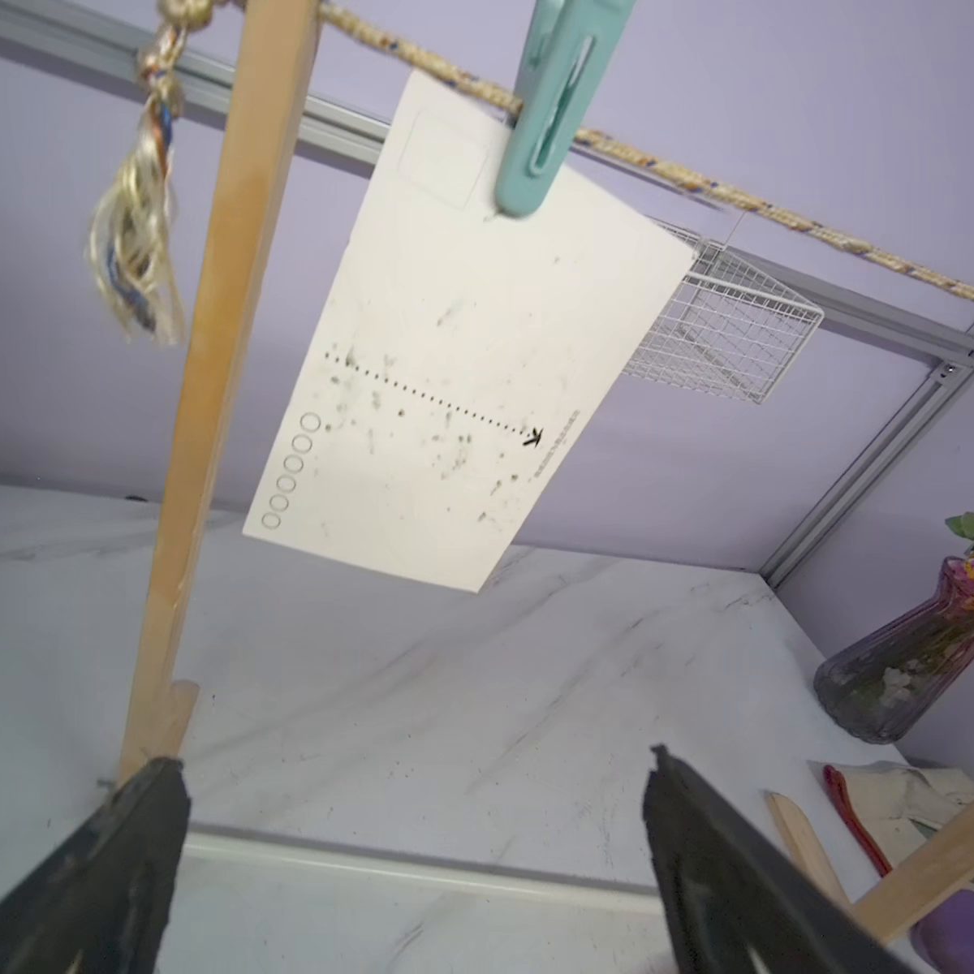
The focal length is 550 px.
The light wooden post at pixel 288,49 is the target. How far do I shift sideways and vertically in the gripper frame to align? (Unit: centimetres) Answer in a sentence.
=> The sideways and vertical offset from the gripper's axis to the light wooden post at pixel 288,49 is 2.8 centimetres left and 11.1 centimetres up.
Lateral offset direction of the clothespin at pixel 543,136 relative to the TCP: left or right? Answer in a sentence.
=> Relative to the gripper, the clothespin at pixel 543,136 is on the right.
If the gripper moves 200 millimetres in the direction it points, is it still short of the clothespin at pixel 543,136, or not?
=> No.
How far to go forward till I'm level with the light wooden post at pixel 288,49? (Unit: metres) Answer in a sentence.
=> Only counting the approach direction, the light wooden post at pixel 288,49 is forward of the fingertip plane by 0.074 metres.
